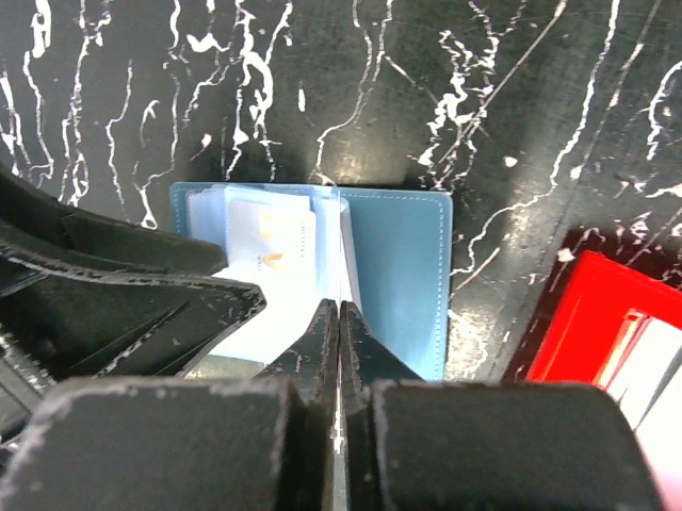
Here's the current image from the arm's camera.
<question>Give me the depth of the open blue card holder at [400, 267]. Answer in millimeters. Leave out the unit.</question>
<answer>208</answer>
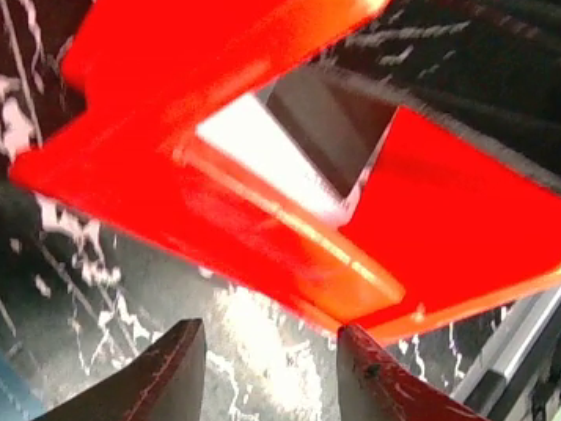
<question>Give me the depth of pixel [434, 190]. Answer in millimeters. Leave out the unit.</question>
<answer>184</answer>
